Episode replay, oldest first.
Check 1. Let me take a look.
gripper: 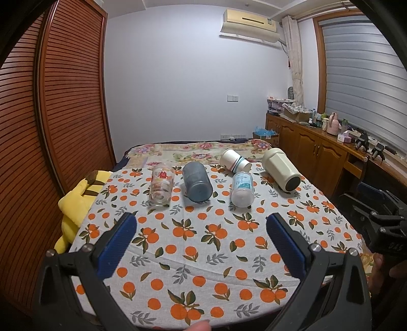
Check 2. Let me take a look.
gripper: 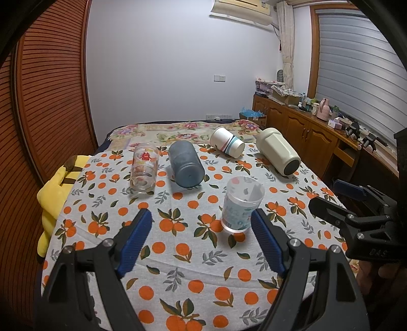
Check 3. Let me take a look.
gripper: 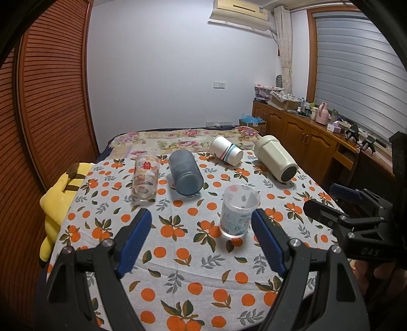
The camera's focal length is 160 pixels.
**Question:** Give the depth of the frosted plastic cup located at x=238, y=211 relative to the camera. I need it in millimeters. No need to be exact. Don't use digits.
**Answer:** two hundred sixteen millimetres

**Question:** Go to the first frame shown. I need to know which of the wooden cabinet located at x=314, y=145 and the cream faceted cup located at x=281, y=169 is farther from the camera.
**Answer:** the wooden cabinet

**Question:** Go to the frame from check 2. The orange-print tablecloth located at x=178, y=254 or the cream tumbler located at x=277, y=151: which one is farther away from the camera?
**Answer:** the cream tumbler

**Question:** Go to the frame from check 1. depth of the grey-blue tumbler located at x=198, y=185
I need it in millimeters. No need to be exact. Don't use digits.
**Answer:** three hundred fifty-eight millimetres

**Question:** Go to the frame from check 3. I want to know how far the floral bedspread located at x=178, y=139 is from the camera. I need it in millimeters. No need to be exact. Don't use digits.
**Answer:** one thousand three hundred three millimetres

